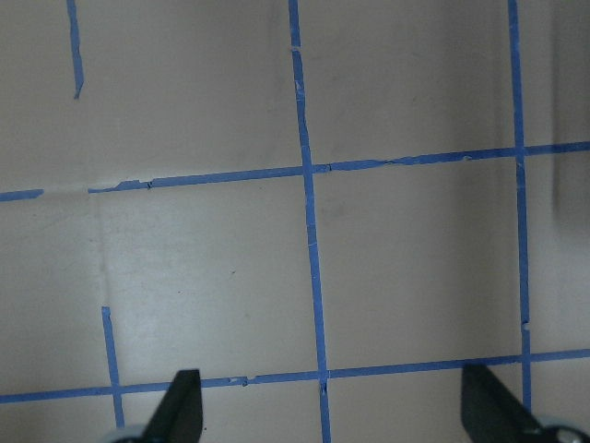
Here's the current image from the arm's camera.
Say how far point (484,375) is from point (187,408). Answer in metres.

~0.092m

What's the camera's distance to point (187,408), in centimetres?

The camera is 12.9cm from point (187,408).

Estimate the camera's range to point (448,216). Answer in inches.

I'd say 19.1in.

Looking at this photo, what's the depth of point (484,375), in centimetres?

13.3cm or so.

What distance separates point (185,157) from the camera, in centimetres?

48.1cm.

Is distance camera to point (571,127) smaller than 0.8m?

yes

